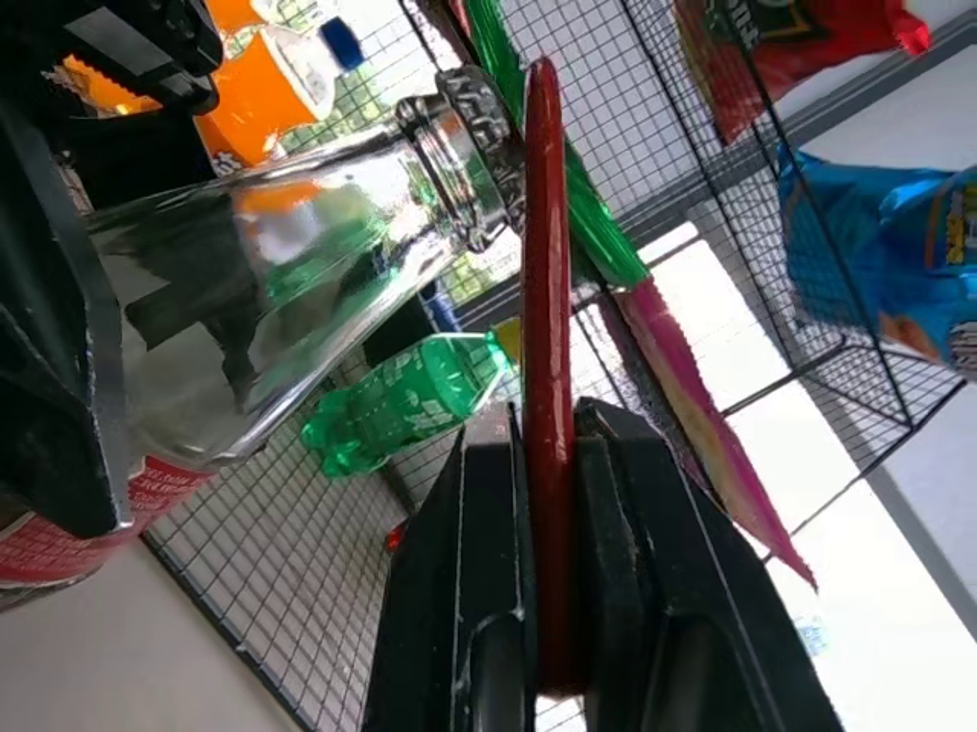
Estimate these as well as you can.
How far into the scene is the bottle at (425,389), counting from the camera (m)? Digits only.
0.383
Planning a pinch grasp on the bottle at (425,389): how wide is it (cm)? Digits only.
6.0
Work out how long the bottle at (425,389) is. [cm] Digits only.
14.2
